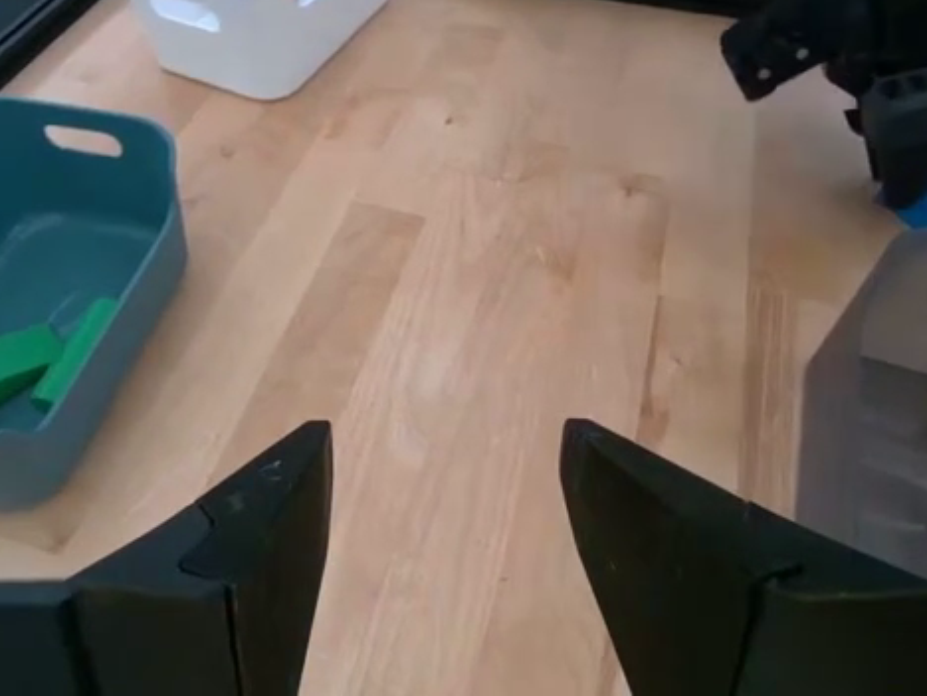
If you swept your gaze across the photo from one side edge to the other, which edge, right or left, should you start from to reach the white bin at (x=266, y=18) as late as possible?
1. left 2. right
2
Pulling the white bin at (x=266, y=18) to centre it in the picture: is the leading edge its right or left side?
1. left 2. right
2
